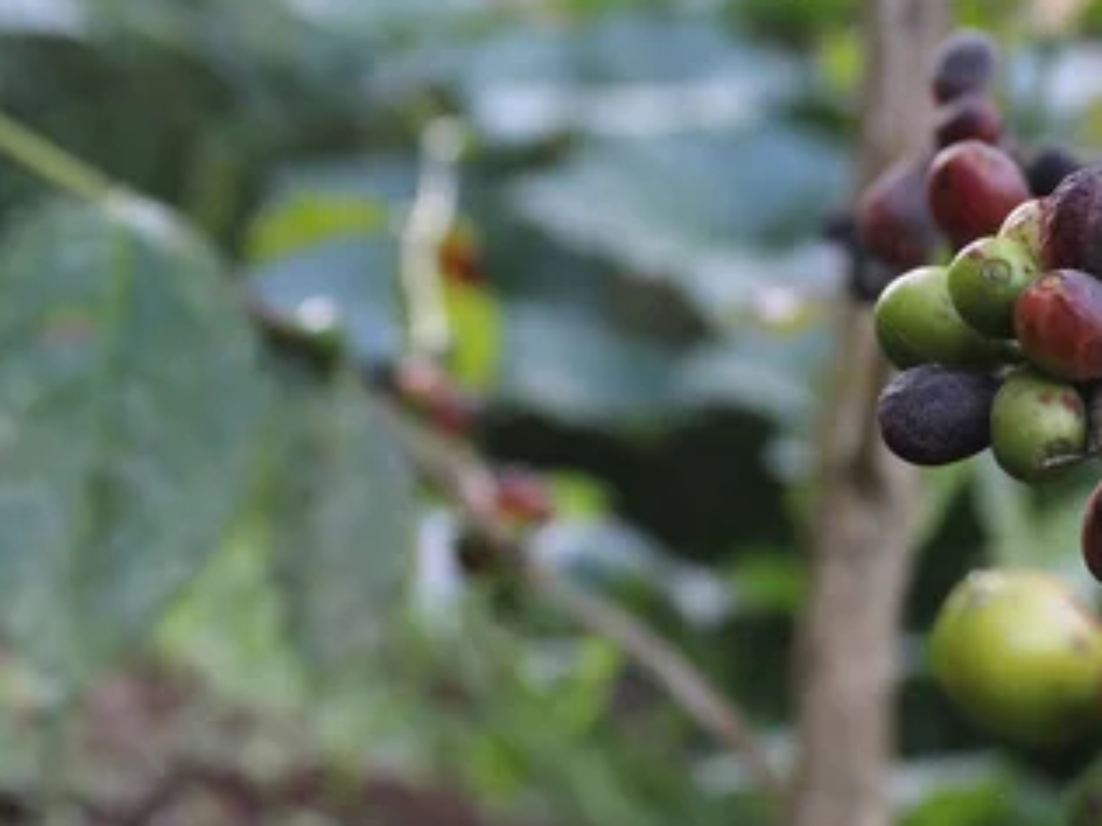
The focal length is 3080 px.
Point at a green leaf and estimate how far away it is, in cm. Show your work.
Position in the image: (96, 428)
Edge pixels: (61, 680), (127, 204)
Apparent span = sqrt((127 - 61)**2 + (680 - 204)**2) = 481 px
True span ~ 7.0 cm
Depth = focal length * true span / apparent span = 3080 * 7.0 / 481 = 44.8 cm
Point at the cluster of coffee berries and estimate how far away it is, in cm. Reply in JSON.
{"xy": [1061, 323], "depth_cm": 23.2}
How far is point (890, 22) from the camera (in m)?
0.488
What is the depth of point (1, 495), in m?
0.446
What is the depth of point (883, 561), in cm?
49.6
